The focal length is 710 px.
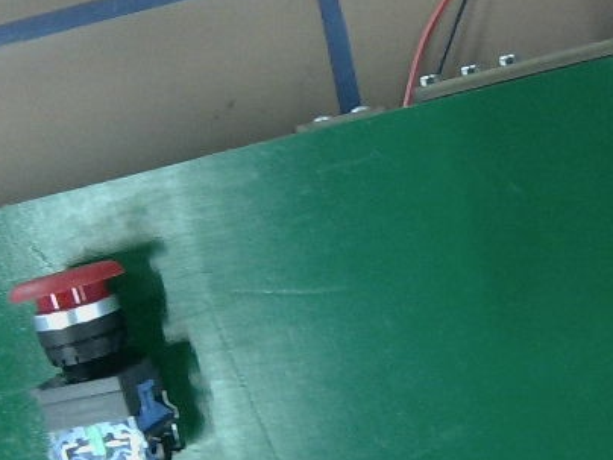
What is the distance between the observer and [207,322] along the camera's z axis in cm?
26.9

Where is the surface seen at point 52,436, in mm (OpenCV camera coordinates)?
(-91, 74, 257)

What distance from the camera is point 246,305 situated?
0.870 ft

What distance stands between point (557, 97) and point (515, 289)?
68 mm

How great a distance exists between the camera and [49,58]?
1.168ft

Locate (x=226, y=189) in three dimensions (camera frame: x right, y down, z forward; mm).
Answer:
(-29, -15, 265)

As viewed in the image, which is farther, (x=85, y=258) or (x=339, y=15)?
(x=339, y=15)

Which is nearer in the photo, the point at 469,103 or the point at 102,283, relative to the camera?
the point at 469,103

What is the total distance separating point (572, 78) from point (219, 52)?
167 millimetres

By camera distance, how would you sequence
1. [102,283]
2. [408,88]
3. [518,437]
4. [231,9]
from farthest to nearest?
[231,9]
[408,88]
[102,283]
[518,437]

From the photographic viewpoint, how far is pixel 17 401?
0.29 m

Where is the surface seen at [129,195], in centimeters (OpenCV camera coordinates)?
(-6.6, -1.3, 27.3)

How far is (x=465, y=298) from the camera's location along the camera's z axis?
0.813 feet

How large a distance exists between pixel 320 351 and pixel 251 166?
0.07 meters

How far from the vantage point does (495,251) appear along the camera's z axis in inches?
9.66

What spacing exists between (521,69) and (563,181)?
0.04 metres

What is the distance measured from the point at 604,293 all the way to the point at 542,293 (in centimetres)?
2.1

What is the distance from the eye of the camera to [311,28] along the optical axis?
0.33 m

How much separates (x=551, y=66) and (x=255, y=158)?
0.11 metres

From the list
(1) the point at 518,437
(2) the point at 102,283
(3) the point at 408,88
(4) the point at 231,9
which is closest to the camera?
(1) the point at 518,437

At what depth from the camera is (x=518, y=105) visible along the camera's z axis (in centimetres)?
24.2

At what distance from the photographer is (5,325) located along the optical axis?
28.6cm
